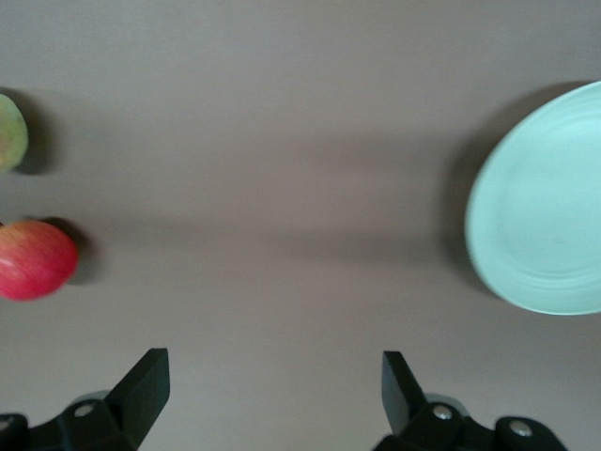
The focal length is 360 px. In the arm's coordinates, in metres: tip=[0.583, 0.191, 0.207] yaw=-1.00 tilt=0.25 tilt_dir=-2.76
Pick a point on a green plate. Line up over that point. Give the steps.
Green plate: at (549, 206)
Spot straight below the gripper: (299, 211)
Error right in the image ≈ 0.239 m
Error up in the image ≈ 0.008 m
Image right, in the arm's axes = (cos(yaw), sin(yaw)) = (cos(-1.00), sin(-1.00)) = (0.540, -0.841)
Image up, in the arm's axes = (-sin(yaw), cos(yaw)) = (0.841, 0.540)
Move = error right · image right + error up · image up = 0.239 · (0.540, -0.841) + 0.008 · (0.841, 0.540) = (0.136, -0.197) m
Target = tip + move = (0.583, 0.191) + (0.136, -0.197) = (0.719, -0.006) m
Distance to move = √(0.136² + (-0.197)²) = 0.239 m
Lined up already (within 0.02 m)? 0.239 ≥ 0.02, so no
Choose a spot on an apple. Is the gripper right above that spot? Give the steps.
Apple: at (33, 258)
Spot straight below the gripper: (299, 211)
Error right in the image ≈ -0.239 m
Error up in the image ≈ -0.025 m
Image right, in the arm's axes = (cos(yaw), sin(yaw)) = (cos(-1.00), sin(-1.00)) = (0.540, -0.841)
Image up, in the arm's axes = (-sin(yaw), cos(yaw)) = (0.841, 0.540)
Move = error right · image right + error up · image up = -0.239 · (0.540, -0.841) + (-0.025) · (0.841, 0.540) = (-0.150, 0.187) m
Target = tip + move = (0.583, 0.191) + (-0.150, 0.187) = (0.433, 0.378) m
Distance to move = √((-0.150)² + 0.187²) = 0.240 m
Lined up (within 0.02 m)? 0.240 ≥ 0.02, so no
